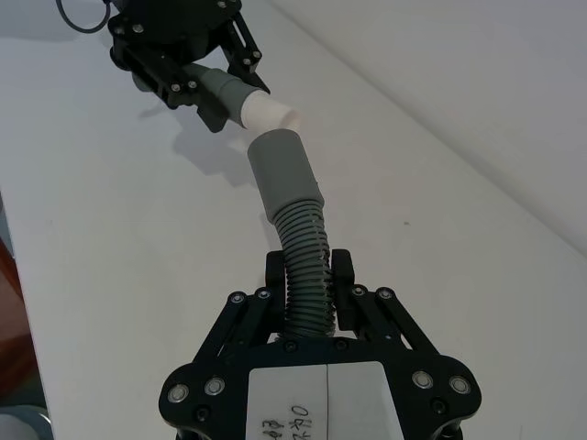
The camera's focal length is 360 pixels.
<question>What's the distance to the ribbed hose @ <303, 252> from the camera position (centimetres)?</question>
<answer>About 16.3 cm.</answer>
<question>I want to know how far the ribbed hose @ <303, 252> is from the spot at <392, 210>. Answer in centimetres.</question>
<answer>Roughly 22.9 cm.</answer>
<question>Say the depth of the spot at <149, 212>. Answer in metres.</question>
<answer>Estimated at 0.334 m.</answer>
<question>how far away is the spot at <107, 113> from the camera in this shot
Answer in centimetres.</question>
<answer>The depth is 41.1 cm.</answer>
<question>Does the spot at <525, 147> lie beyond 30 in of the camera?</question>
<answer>no</answer>
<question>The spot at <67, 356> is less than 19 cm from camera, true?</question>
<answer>no</answer>
